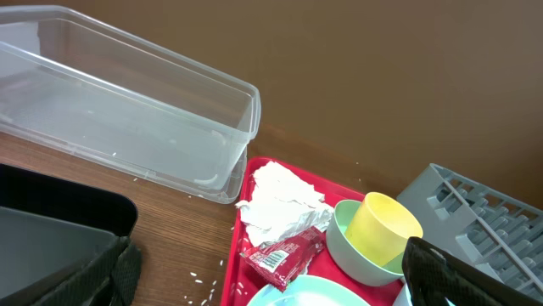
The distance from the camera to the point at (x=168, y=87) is 45.8 cm.
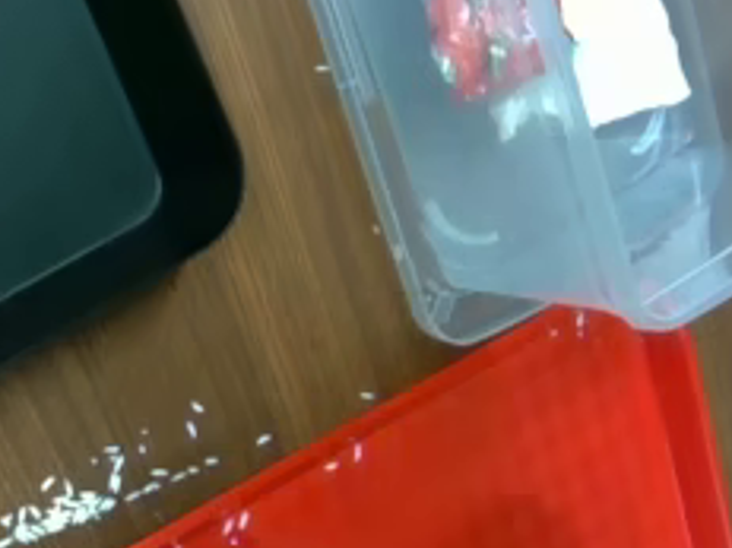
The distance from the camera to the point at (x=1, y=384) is 33.2 cm.
